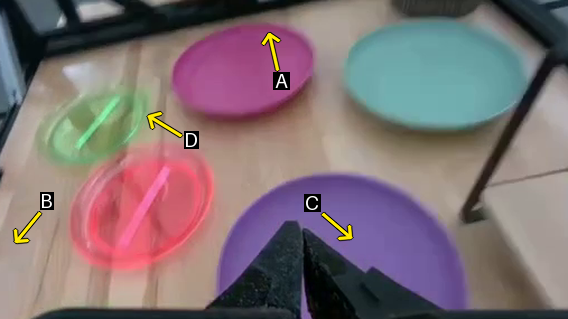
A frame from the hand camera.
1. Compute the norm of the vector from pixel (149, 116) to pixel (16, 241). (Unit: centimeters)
~21.1 centimeters
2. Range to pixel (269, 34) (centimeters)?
~53.0 centimeters
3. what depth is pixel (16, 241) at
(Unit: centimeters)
~36.7 centimeters
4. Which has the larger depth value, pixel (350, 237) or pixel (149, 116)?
Pixel (149, 116)
